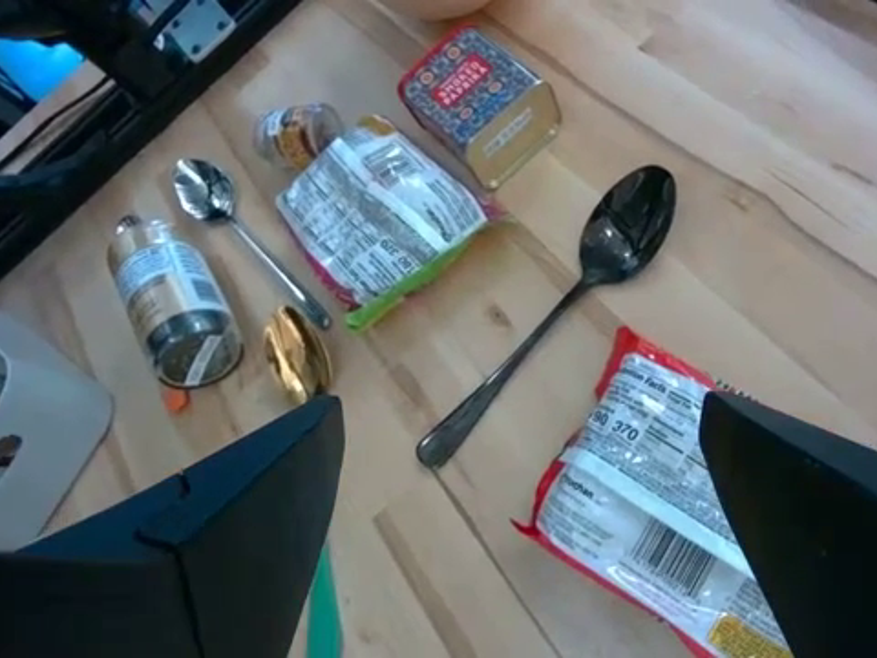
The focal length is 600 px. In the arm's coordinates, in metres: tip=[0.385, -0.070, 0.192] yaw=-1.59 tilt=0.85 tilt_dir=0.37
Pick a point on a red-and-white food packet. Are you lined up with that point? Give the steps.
Red-and-white food packet: at (625, 514)
Spot straight below the gripper: (661, 515)
Offset right in the image ≈ -0.015 m
Offset up in the image ≈ 0.001 m
Image right, in the arm's axes = (cos(yaw), sin(yaw)) = (cos(-1.59), sin(-1.59)) = (-0.019, -1.000)
Image up, in the arm's axes = (-sin(yaw), cos(yaw)) = (1.000, -0.019)
Move = offset right × image right + offset up × image up = -0.015 × (-0.019, -1.000) + 0.001 × (1.000, -0.019) = (0.001, 0.015) m
New position = tip + move = (0.385, -0.070) + (0.001, 0.015) = (0.386, -0.055) m
Length of the move = √(0.001² + 0.015²) = 0.015 m
Lined up (within 0.02 m)? 0.015 < 0.02, so yes
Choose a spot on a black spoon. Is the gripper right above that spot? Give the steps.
Black spoon: at (631, 220)
Spot straight below the gripper: (661, 515)
Offset right in the image ≈ 0.000 m
Offset up in the image ≈ 0.147 m
Image right, in the arm's axes = (cos(yaw), sin(yaw)) = (cos(-1.59), sin(-1.59)) = (-0.019, -1.000)
Image up, in the arm's axes = (-sin(yaw), cos(yaw)) = (1.000, -0.019)
Move = offset right × image right + offset up × image up = 0.000 × (-0.019, -1.000) + 0.147 × (1.000, -0.019) = (0.147, -0.003) m
New position = tip + move = (0.385, -0.070) + (0.147, -0.003) = (0.532, -0.073) m
Length of the move = √(0.147² + (-0.003)²) = 0.147 m
Lined up (within 0.02 m)? 0.147 ≥ 0.02, so no
